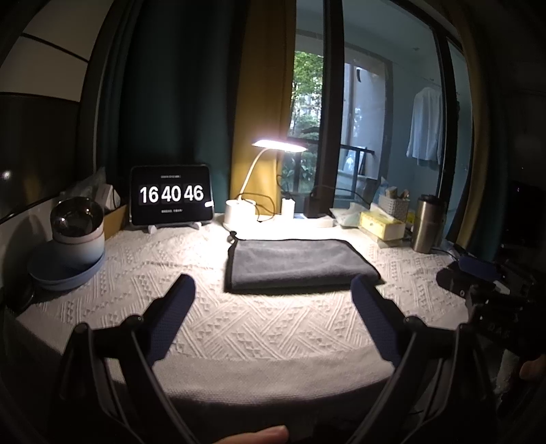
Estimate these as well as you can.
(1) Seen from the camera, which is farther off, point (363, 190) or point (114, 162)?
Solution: Farther: point (363, 190)
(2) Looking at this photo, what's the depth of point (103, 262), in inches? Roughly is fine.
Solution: Roughly 13 inches from the viewpoint.
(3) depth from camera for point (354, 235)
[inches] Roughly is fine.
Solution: That's 24 inches.
